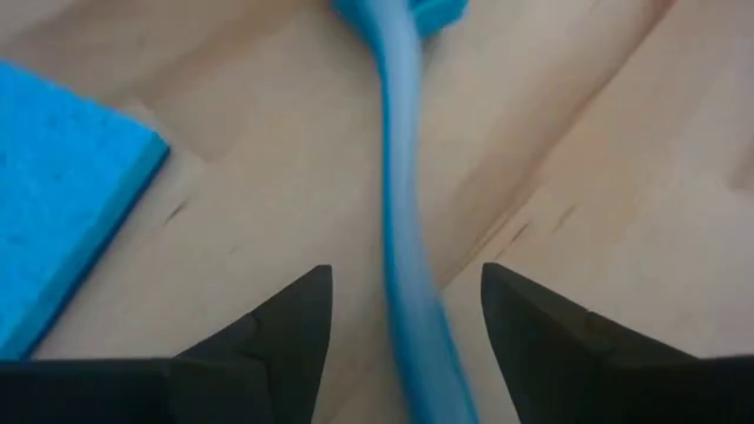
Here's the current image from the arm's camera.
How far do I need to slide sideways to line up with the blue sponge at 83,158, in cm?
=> 10.5cm to the left
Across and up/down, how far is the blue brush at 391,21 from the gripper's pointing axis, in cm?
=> 0.3cm to the left / 7.4cm up
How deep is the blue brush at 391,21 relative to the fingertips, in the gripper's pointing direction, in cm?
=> 7.3cm
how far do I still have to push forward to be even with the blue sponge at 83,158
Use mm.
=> 25mm
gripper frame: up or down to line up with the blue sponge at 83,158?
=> up
